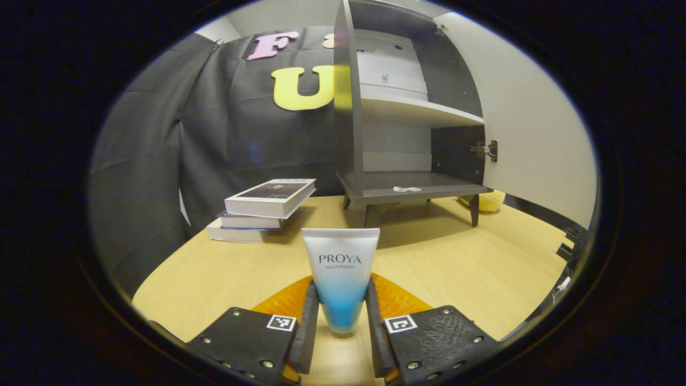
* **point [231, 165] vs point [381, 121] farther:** point [231, 165]
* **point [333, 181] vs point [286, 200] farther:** point [333, 181]
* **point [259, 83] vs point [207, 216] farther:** point [207, 216]
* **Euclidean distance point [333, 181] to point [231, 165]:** 18 cm
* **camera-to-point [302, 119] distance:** 24 cm
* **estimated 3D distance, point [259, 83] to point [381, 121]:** 24 cm
